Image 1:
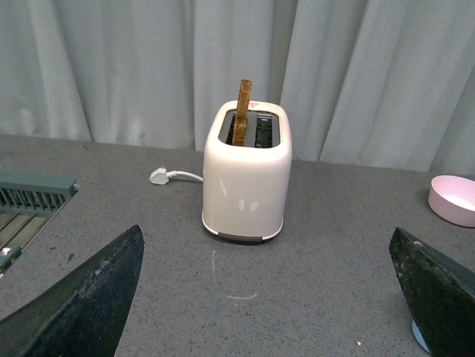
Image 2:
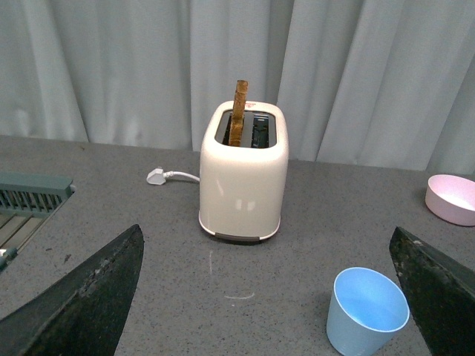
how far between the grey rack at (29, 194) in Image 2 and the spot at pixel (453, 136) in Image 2 It's about 927 millimeters.
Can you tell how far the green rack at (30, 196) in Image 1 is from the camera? Depth: 594 millimeters.
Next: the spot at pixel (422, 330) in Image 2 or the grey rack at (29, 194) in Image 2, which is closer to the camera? Pretty sure it's the spot at pixel (422, 330) in Image 2.
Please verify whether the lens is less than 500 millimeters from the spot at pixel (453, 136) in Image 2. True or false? false
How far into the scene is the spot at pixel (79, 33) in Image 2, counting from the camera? Close to 621 millimeters.
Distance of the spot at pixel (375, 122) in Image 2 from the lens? Roughly 666 millimeters from the viewpoint.
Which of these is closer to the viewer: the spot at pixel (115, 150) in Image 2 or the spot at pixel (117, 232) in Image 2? The spot at pixel (117, 232) in Image 2 is closer.
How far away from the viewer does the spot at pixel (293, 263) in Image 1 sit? I'd estimate 451 millimeters.
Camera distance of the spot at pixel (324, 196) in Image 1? Roughly 603 millimeters.
